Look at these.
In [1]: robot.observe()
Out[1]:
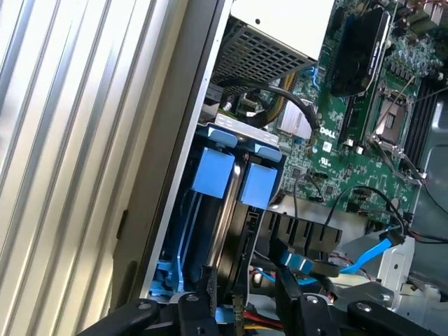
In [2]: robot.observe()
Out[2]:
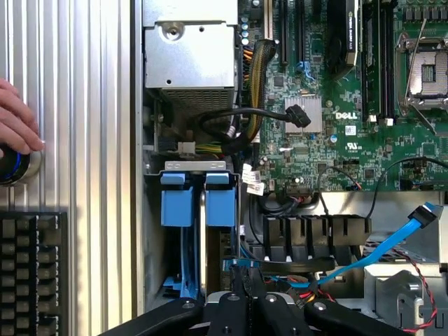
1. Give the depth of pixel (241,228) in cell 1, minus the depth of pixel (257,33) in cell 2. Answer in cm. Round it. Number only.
-16
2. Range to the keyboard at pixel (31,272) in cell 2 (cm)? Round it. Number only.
33
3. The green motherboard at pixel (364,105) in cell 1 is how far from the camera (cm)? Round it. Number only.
35
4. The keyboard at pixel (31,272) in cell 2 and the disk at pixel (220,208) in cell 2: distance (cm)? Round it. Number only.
28
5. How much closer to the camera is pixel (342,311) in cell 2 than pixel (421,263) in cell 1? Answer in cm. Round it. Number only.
30
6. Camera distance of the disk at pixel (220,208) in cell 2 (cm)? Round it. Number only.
20
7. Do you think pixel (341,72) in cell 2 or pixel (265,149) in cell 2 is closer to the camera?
pixel (341,72) in cell 2
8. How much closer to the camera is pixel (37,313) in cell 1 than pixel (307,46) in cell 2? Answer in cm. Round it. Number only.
6
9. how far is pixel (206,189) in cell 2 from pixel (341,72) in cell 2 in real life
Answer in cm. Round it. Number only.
20
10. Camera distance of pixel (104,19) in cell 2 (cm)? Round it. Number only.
37
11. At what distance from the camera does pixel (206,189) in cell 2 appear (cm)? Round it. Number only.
20
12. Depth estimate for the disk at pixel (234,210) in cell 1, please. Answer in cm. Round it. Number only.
18
